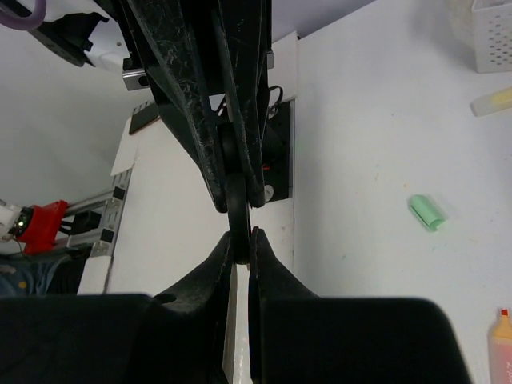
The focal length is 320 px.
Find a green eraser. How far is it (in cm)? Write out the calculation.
Pixel: (422, 207)
Opposite edges: (413, 196), (438, 225)
Apparent size = sqrt((438 - 413)^2 + (225 - 196)^2) = 38 px
Physical size: about 4.2 cm
Depth = focal length * physical size / apparent size = 320 * 4.2 / 38 = 35.4 cm
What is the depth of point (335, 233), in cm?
43.7
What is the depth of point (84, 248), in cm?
83.9
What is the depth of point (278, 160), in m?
0.537
